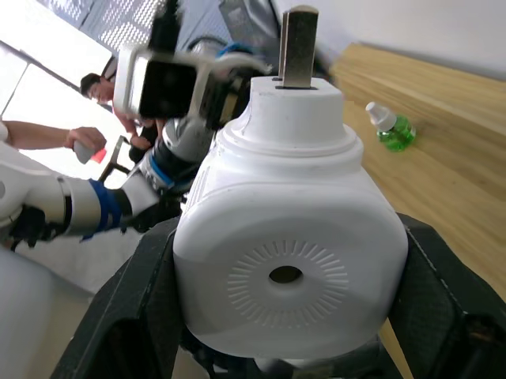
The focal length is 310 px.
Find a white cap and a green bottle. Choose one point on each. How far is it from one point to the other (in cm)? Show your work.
White cap: at (383, 118), depth ≈ 39.6 cm
Green bottle: at (396, 132), depth ≈ 40.5 cm
Offset in the image plane ≈ 2.6 cm
Depth offset = 40.5 - 39.6 = 0.9 cm
Total distance = √(offset in the image plane² + depth offset²) = √(2.6² + 0.9²) = 2.8 cm
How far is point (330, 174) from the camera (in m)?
0.070
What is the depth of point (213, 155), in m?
0.089
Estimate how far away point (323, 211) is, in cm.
6.6
